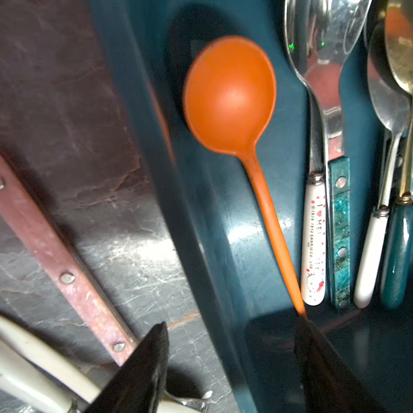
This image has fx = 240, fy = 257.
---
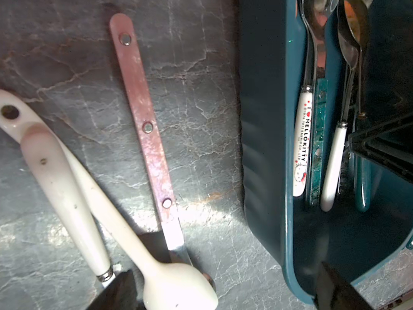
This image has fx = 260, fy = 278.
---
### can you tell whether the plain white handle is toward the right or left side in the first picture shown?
right

